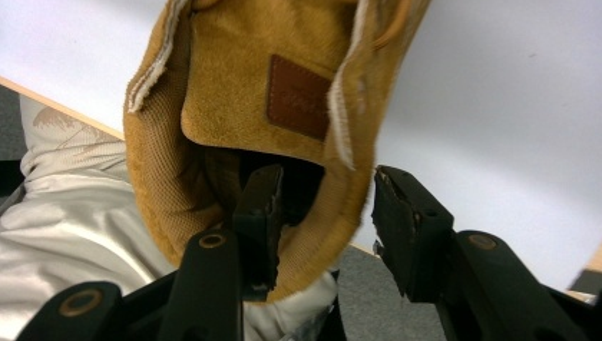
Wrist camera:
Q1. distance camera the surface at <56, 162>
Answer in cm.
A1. The surface at <56, 162> sits about 35.7 cm away.

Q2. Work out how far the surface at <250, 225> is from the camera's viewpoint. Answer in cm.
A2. Around 7.4 cm.

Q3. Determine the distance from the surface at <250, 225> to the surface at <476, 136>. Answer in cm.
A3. Estimated: 20.7 cm.

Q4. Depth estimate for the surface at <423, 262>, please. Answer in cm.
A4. Looks like 7.4 cm.

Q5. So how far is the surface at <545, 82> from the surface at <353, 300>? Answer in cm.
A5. Roughly 97.9 cm.

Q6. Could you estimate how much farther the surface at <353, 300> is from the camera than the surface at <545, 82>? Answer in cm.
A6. 84.3 cm.

